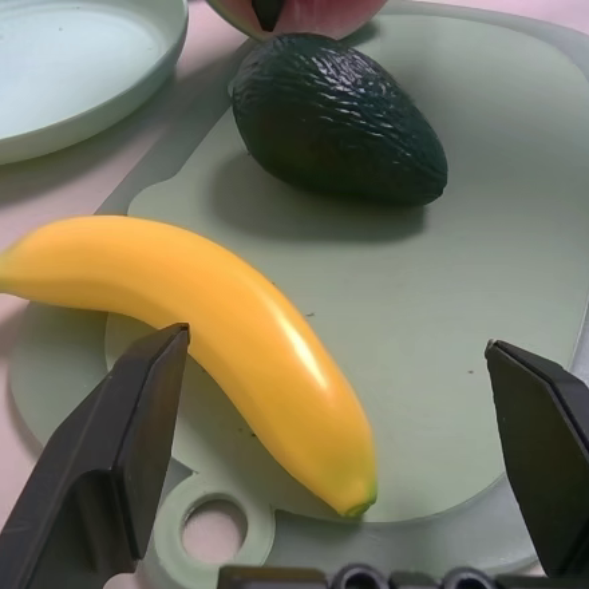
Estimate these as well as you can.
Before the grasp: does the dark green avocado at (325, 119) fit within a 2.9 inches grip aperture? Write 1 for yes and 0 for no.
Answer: 1
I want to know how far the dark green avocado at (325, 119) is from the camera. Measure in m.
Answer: 0.206 metres
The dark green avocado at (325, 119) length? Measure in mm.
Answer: 84 millimetres
